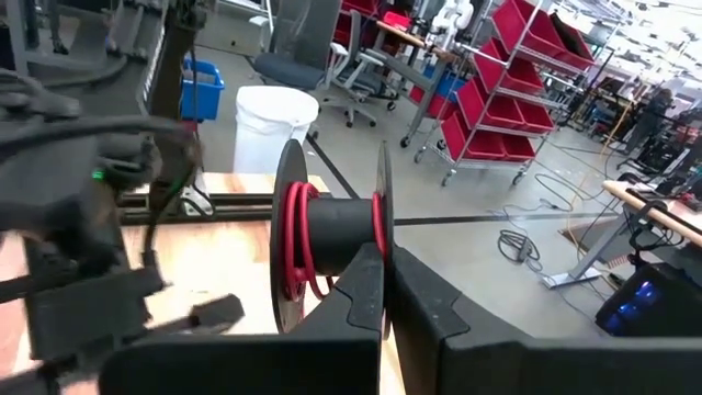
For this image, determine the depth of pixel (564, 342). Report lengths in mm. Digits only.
36

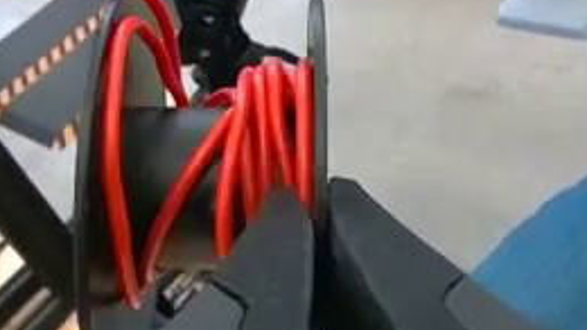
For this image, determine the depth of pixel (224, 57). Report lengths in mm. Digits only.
694

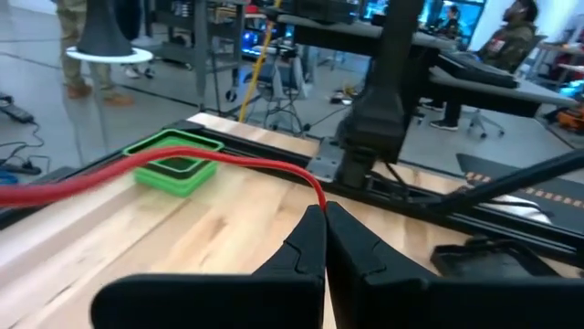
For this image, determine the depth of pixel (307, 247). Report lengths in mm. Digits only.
70

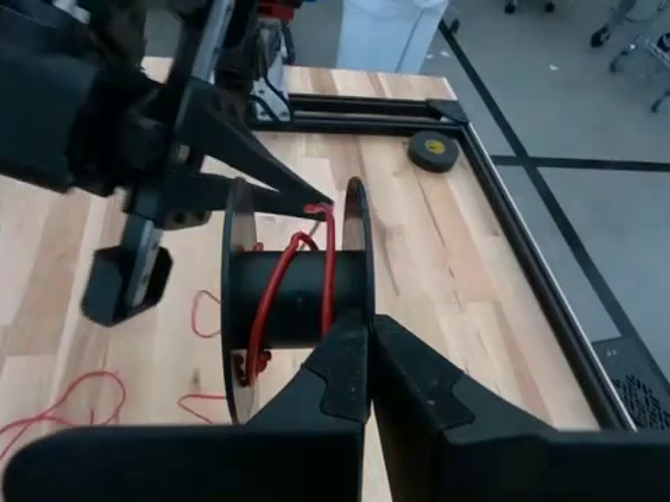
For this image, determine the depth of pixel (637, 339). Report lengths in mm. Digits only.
1555

